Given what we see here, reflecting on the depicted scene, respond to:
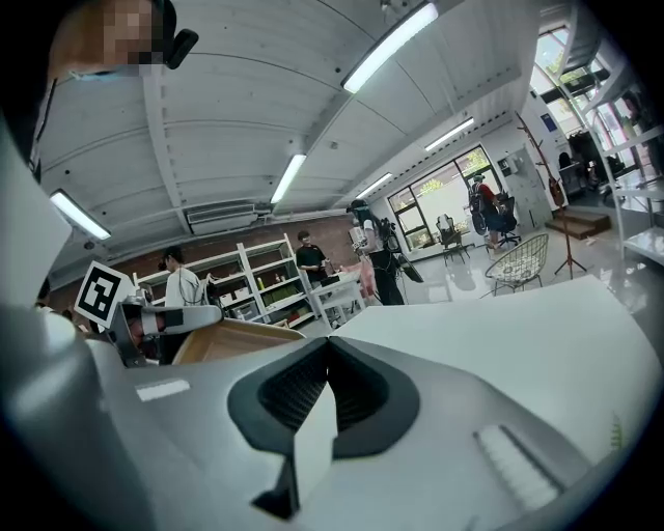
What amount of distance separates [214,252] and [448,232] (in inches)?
227.83

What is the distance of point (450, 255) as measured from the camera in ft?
11.50

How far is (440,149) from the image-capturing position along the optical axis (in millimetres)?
3251

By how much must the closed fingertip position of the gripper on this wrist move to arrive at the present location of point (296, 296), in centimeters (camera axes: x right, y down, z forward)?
(-67.6, 67.2, 307.4)

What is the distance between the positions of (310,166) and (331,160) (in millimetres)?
426

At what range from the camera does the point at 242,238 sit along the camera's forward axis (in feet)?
11.11

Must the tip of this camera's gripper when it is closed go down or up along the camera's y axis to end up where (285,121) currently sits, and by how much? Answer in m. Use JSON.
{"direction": "up", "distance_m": 1.834}

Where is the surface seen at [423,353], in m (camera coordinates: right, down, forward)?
(0.211, 0.205, 0.290)

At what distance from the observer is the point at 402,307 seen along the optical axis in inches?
21.93

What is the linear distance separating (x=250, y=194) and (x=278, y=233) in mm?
1273

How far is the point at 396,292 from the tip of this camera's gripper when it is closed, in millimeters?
1992

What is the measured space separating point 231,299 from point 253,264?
96.8 cm

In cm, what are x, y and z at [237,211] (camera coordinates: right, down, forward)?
(-180.2, -98.3, 275.3)

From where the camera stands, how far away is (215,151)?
5.027ft

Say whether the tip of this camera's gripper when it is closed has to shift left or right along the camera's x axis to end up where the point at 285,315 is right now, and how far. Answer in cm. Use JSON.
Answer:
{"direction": "left", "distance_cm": 50.6}

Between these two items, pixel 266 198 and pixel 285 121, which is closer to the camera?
pixel 285 121

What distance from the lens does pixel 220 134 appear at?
1336mm

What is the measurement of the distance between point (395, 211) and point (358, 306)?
3460mm

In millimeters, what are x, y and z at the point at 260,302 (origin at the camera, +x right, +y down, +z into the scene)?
(-1247, 754, 2697)

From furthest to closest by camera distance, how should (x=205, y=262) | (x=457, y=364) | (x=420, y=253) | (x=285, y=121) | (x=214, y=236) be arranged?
(x=420, y=253), (x=214, y=236), (x=205, y=262), (x=285, y=121), (x=457, y=364)

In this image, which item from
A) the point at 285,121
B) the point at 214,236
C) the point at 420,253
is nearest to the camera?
the point at 285,121

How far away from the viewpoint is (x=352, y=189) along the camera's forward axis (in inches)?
155.08

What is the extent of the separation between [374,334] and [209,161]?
8.698 ft

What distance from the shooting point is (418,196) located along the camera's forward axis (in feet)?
14.05

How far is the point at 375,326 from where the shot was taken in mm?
518

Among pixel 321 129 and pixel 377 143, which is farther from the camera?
pixel 377 143

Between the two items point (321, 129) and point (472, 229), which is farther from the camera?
point (472, 229)
